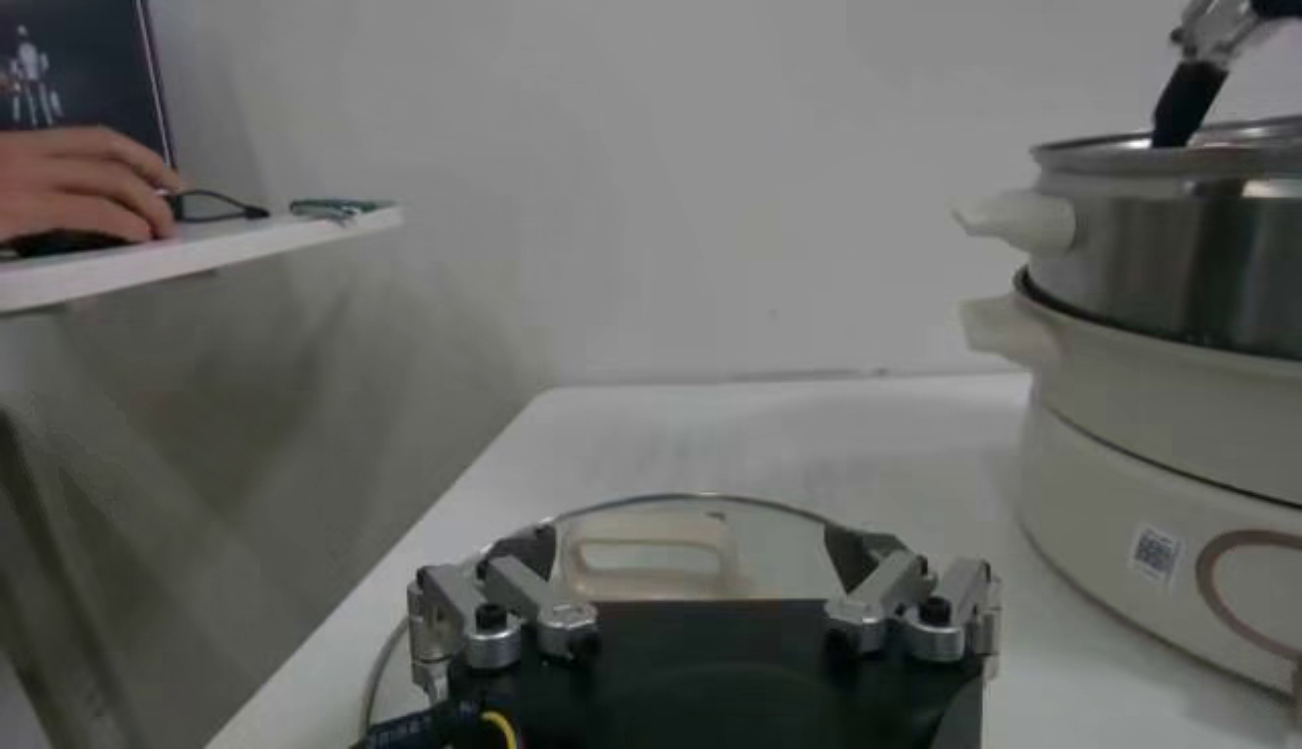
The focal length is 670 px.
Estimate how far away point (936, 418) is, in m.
0.56
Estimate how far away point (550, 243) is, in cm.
69.2
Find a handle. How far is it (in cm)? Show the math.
Pixel: (1005, 330)
Edge pixels: (1003, 357), (1020, 305)
Size in pixels = sqrt((1020 - 1003)**2 + (357 - 305)**2) = 55 px
Actual size ~ 2.8 cm
Distance from the camera = focal length * actual size / size in pixels = 670 * 2.8 / 55 = 34.1 cm
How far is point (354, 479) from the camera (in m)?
0.82
